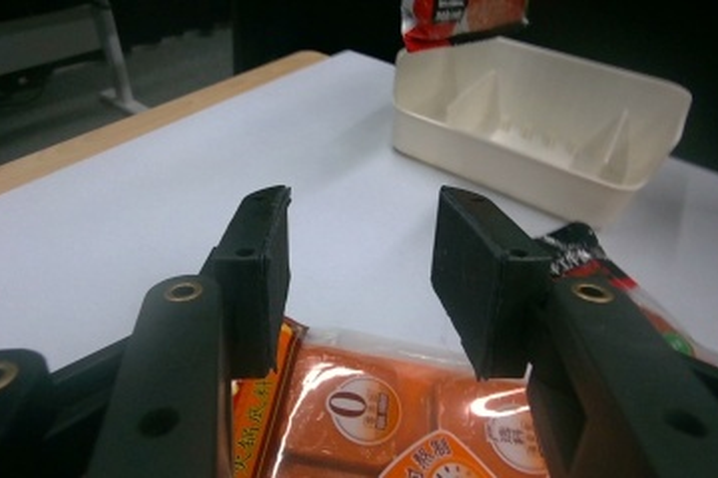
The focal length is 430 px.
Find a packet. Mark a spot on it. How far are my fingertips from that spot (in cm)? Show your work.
Where the fingertips would meet: at (356, 220), depth ~ 10.8 cm
Packet: at (441, 22), depth ~ 35.5 cm
Ahead = object depth - fingertip depth = 35.5 - 10.8 = 24.7 cm
Right of the fingertips ~ 8.1 cm
Down from the fingertips ~ -17.4 cm
Total distance = sqrt(ahead**2 + right**2 + down**2) = sqrt(24.7**2 + 8.1**2 + (-17.4)**2) = 31.3 cm
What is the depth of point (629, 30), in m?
0.609
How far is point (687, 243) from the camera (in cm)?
37.3
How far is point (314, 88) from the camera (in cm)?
54.2
